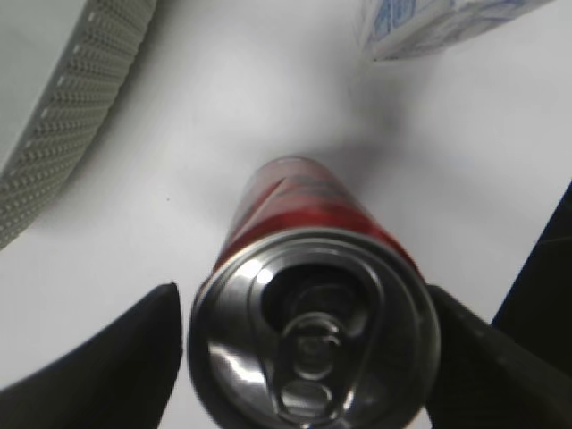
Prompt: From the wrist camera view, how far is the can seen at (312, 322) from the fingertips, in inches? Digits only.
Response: 1.4

